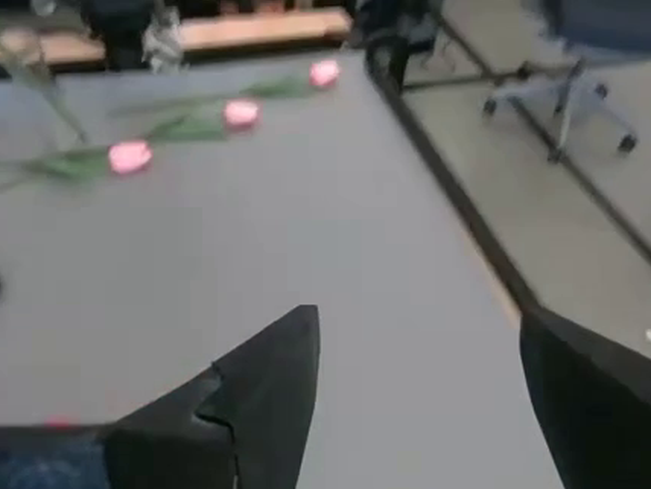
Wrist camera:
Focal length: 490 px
1. Which has more distance from the camera: the spot at pixel [621, 221] or the spot at pixel [549, 419]?
spot at pixel [621, 221]
2. Depth comparison between the spot at pixel [505, 239] and the spot at pixel [536, 38]: which is farther?
spot at pixel [536, 38]
3. How far is the spot at pixel [549, 419] to the spot at pixel [536, 38]? In m, please. Digits only.
2.98
4. The spot at pixel [510, 486] or the spot at pixel [593, 41], farther from camera?
spot at pixel [593, 41]
5. Estimate the distance between the camera and the spot at pixel [493, 174]. In m, please. Digits only.
1.89
6. Tell me the distance between the spot at pixel [593, 41] and the spot at pixel [621, 221]. In m, please. Digits only.
0.66
